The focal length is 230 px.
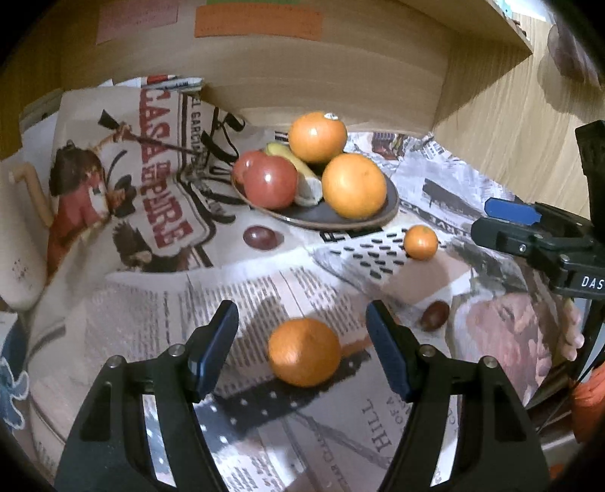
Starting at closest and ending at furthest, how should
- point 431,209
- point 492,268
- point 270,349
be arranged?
point 270,349, point 492,268, point 431,209

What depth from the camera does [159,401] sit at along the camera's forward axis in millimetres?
45

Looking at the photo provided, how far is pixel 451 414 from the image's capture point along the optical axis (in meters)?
0.09

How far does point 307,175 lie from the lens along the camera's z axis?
21.8 cm

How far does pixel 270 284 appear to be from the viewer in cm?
16.6

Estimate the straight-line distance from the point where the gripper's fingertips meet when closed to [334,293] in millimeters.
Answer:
40

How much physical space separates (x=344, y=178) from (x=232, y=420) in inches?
7.51

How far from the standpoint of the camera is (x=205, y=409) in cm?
8.7

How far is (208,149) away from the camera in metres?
0.27

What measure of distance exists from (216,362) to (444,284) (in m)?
0.19

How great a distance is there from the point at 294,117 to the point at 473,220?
34.1 centimetres

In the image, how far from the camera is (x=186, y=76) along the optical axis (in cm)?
26.0

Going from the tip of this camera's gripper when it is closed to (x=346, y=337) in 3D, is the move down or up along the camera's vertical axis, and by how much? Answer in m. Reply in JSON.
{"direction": "down", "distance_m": 0.025}

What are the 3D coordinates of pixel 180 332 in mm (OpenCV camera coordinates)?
(-75, 54, 120)

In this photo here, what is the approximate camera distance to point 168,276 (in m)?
0.16

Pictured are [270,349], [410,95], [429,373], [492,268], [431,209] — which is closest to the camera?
[429,373]

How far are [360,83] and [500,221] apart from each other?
378 millimetres

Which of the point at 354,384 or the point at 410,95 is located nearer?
the point at 354,384

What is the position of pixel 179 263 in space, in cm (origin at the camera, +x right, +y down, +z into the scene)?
(-9.9, 1.6, 16.9)

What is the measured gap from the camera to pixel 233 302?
0.10 m

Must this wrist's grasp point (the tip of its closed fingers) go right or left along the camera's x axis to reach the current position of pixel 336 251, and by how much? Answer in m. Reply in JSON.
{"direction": "right", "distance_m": 0.030}

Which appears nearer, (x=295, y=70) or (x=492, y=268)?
(x=492, y=268)

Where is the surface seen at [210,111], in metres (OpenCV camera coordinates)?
(-0.115, -0.165, 0.241)

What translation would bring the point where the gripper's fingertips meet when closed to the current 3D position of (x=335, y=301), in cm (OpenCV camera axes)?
(2.3, 0.6, 2.8)

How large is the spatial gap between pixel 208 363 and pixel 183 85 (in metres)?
0.29

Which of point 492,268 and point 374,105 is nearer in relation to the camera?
point 492,268

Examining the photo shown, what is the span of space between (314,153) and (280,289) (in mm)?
148
